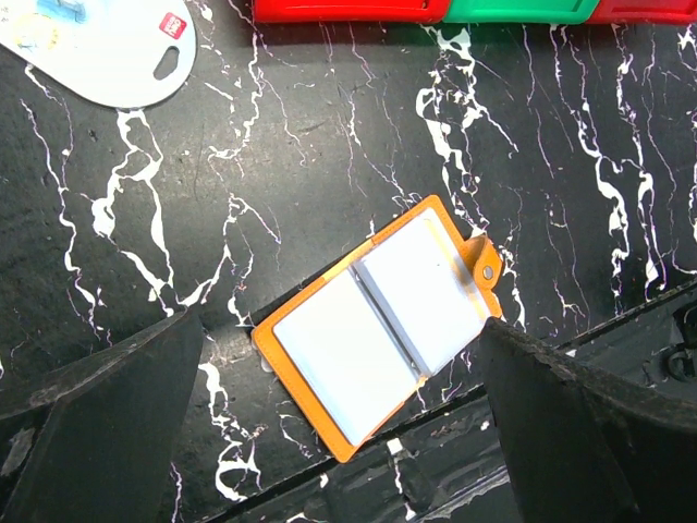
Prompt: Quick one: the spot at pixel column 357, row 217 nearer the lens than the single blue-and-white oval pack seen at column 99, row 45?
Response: no

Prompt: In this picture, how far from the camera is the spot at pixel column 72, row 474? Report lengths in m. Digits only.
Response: 0.079

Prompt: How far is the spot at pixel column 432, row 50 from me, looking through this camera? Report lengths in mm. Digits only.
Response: 326

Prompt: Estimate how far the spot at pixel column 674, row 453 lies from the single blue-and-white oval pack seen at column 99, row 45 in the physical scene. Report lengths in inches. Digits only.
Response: 11.5

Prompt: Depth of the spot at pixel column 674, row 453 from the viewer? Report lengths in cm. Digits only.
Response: 6.1

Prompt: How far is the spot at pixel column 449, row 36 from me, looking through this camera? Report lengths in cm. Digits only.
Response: 33.0

